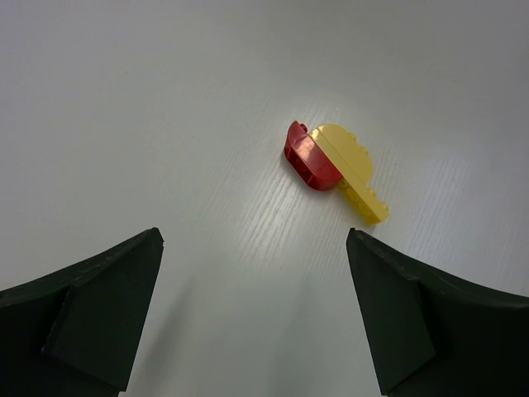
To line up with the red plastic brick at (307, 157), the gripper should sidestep right.
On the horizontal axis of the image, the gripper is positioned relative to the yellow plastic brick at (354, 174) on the left.
